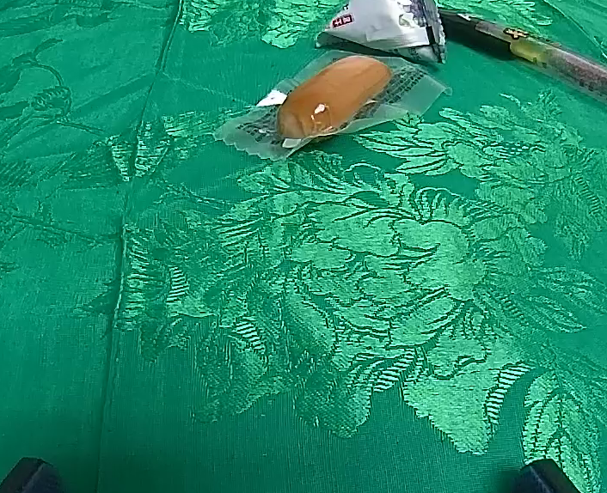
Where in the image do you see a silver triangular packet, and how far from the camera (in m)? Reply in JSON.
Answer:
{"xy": [393, 9], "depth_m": 0.220}

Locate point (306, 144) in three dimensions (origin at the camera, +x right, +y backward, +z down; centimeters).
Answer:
(0.1, -18.7, -3.6)

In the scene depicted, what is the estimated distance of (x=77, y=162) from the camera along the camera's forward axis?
0.18 m

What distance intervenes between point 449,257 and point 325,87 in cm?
7.1

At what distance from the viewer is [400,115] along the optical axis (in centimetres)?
20.3

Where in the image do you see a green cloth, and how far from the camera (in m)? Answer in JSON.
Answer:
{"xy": [277, 323], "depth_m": 0.136}

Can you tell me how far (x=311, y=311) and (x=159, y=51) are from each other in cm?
16.9

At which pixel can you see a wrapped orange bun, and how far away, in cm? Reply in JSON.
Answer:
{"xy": [332, 104], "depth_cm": 17.5}

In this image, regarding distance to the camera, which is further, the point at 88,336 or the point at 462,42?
the point at 462,42

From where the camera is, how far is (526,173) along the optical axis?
183mm

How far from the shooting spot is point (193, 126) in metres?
0.20

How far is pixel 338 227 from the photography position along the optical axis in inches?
6.31

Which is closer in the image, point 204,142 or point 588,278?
point 588,278

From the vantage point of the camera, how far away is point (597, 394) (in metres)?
0.12

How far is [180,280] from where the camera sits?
14.4 centimetres

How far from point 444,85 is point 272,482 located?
18.3 centimetres

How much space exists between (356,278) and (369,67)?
8.3cm

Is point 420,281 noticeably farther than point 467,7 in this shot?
No

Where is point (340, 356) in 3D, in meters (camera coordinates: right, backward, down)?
(0.009, -0.129, 0.027)

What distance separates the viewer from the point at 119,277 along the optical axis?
0.14 m
